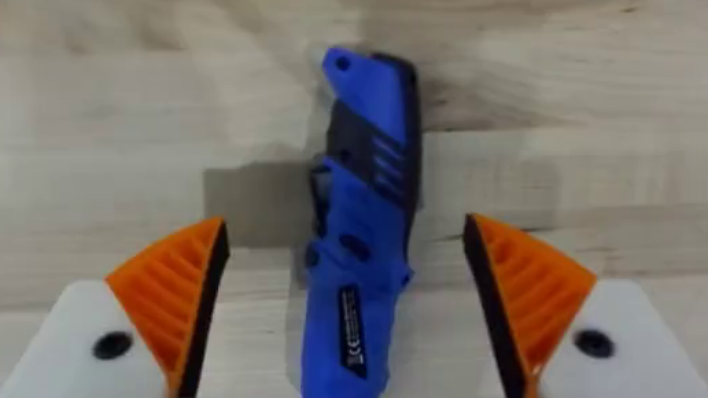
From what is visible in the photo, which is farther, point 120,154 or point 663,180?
point 663,180

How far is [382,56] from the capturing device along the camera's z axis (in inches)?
9.83

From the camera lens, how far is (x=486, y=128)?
0.898ft

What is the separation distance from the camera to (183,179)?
263 mm

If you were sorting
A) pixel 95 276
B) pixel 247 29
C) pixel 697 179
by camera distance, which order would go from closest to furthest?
pixel 247 29 → pixel 95 276 → pixel 697 179

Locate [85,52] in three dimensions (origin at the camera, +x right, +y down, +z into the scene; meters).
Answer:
(-0.132, -0.072, 0.244)

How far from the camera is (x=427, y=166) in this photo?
27.6 cm

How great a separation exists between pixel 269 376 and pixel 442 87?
0.194 metres

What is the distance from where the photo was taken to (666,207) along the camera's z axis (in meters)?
0.296

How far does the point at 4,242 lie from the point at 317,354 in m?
0.177

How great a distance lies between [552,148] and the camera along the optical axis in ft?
0.920

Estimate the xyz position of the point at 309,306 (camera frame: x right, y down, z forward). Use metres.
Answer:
(-0.023, 0.055, 0.252)

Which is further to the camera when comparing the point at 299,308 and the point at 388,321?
the point at 299,308

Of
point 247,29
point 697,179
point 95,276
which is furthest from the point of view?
point 697,179

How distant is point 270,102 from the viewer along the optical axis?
259 millimetres

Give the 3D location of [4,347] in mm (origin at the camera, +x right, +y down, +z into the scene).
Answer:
(-197, 84, 275)

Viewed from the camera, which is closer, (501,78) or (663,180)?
(501,78)

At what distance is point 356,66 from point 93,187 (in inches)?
5.93

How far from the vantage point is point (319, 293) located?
9.72 inches

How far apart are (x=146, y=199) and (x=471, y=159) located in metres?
0.177

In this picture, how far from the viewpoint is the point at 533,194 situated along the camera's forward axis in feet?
0.937

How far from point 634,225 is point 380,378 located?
6.80 inches

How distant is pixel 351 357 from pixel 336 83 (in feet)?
0.437
